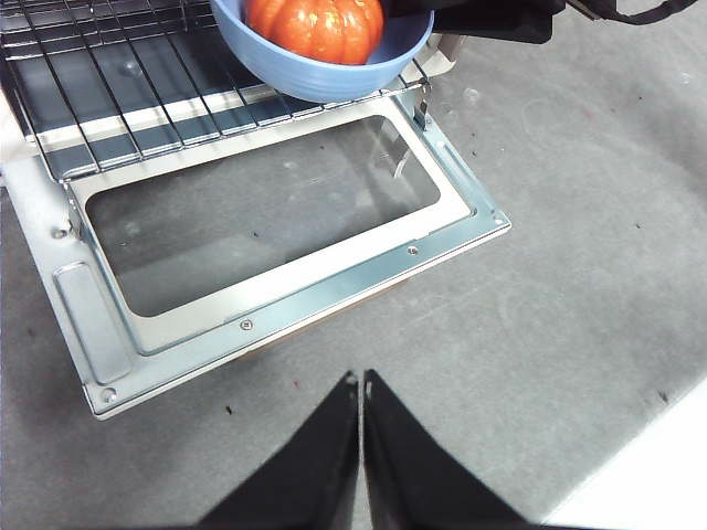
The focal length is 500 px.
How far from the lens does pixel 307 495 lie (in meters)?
0.07

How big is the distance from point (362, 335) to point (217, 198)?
14.3 cm

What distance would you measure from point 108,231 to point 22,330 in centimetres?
7.8

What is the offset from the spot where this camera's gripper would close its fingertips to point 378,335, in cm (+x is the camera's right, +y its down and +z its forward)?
(1.0, 1.9, 22.6)

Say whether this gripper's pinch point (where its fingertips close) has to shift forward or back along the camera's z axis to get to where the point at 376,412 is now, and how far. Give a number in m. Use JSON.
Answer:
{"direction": "back", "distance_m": 0.027}

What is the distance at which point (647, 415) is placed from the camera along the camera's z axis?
14.84 inches

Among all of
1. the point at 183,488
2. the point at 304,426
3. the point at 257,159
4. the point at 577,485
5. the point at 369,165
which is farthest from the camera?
the point at 369,165

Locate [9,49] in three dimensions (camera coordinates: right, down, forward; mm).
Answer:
(-223, -137, 316)

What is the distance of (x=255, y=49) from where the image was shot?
10.00 inches

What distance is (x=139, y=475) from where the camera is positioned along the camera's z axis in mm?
274

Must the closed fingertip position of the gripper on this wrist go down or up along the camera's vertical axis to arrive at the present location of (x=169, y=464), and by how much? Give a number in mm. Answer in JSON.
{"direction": "down", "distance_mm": 81}

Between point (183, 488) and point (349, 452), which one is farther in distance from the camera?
point (183, 488)

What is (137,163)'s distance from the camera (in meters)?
0.32

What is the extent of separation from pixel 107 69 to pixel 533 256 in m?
0.34

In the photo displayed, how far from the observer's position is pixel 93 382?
24.4 centimetres

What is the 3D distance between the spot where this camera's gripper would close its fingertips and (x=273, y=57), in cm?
19.2

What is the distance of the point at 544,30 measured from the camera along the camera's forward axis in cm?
30.2

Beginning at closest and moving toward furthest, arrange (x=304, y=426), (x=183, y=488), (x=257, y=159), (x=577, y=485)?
1. (x=304, y=426)
2. (x=183, y=488)
3. (x=577, y=485)
4. (x=257, y=159)

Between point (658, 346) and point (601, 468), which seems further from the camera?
point (658, 346)

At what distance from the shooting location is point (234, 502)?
0.07 meters

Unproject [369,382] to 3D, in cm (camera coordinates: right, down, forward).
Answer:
(0.2, 2.6, 11.2)

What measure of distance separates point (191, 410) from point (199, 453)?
0.081 ft

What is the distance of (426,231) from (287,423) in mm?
157

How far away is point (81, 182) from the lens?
30.1 cm

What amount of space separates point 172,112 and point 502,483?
1.054ft

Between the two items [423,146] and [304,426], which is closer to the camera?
[304,426]

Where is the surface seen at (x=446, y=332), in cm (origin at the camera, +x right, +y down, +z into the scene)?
(6.2, 4.9, 36.4)
